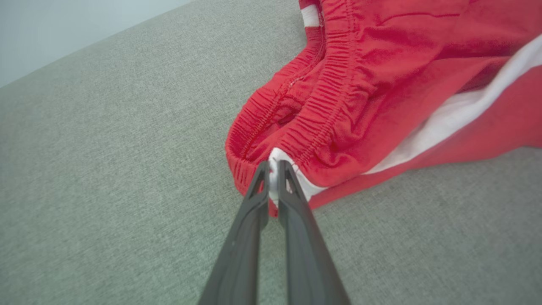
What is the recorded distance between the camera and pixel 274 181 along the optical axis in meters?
0.097

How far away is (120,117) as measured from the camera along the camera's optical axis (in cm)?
16.4

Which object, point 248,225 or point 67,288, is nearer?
point 248,225

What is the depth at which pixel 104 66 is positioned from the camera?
8.18 inches

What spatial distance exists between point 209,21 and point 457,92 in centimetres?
23.2

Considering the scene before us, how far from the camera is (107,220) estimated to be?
12.6 cm

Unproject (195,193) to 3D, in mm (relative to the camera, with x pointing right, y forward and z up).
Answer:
(-46, 128, -29)

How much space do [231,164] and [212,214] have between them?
0.033 metres

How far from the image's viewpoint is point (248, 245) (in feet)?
0.207

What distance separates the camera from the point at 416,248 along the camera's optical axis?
11.0 centimetres

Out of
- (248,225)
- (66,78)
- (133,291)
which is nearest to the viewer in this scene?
(248,225)

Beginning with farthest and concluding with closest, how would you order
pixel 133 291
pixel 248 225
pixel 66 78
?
pixel 66 78
pixel 133 291
pixel 248 225

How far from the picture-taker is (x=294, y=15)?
0.213 metres

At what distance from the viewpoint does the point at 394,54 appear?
12.2 centimetres

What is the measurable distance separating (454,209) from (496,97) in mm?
66

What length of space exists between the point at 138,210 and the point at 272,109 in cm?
10.4

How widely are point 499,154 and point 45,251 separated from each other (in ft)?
0.947

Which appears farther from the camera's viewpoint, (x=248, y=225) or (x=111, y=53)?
(x=111, y=53)

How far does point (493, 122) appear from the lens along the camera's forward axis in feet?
0.363

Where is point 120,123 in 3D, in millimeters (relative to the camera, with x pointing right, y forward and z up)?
(-118, 161, 18)

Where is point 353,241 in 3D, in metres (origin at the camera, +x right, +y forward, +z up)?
(0.045, 0.112, -0.052)

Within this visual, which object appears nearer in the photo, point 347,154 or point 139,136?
point 347,154

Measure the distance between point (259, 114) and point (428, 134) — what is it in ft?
0.307
